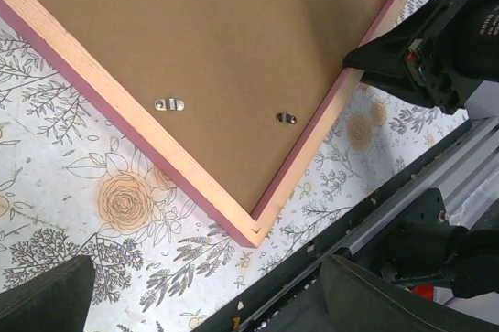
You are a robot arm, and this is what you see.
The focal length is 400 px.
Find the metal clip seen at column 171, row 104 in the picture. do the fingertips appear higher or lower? lower
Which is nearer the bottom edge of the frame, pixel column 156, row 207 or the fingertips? the fingertips
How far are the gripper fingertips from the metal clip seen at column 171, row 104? 162 mm
